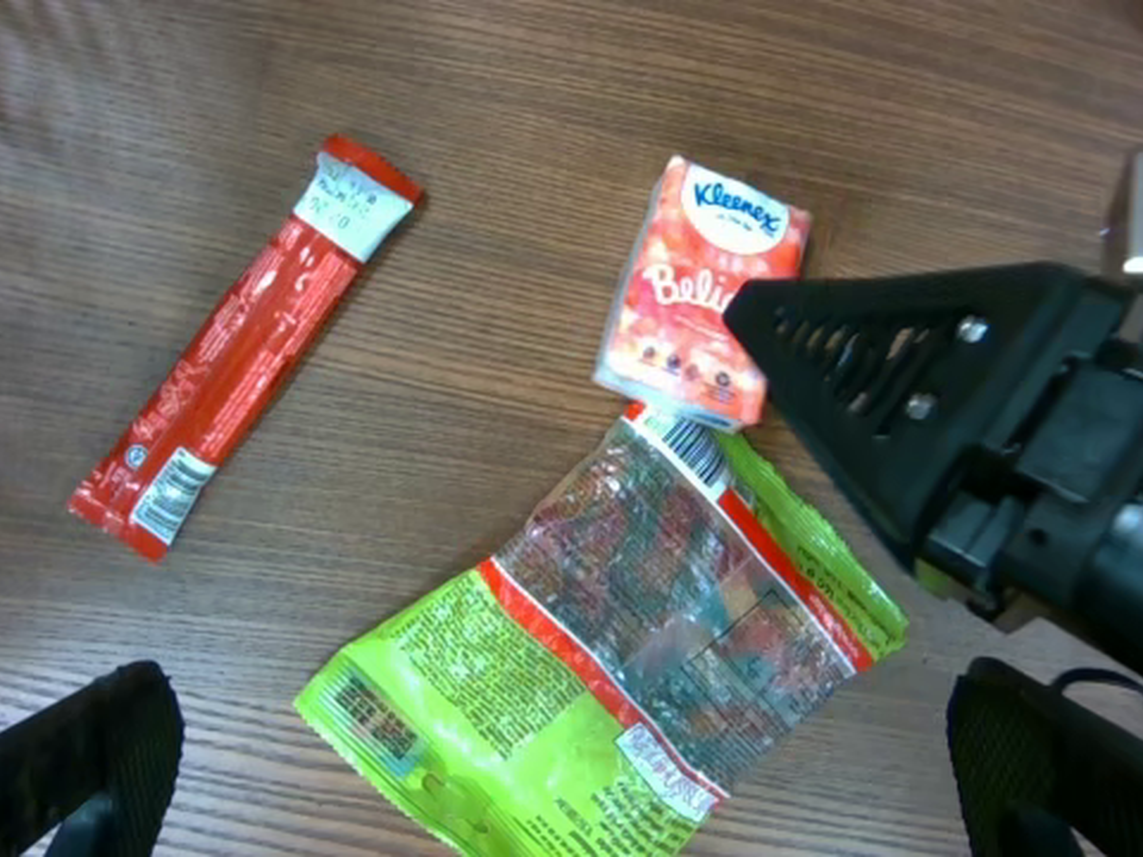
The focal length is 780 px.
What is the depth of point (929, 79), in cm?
27.5
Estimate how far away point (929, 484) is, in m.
0.158
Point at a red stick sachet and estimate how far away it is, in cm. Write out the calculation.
Position in the image: (134, 496)
Opposite edges: (113, 531), (379, 160)
Size in pixels = √((379 - 113)² + (531 - 160)²) = 457 px
Actual size ≈ 15.1 cm
Depth = focal length × actual size / size in pixels = 780 × 15.1 / 457 = 25.8 cm
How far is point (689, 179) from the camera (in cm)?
24.2
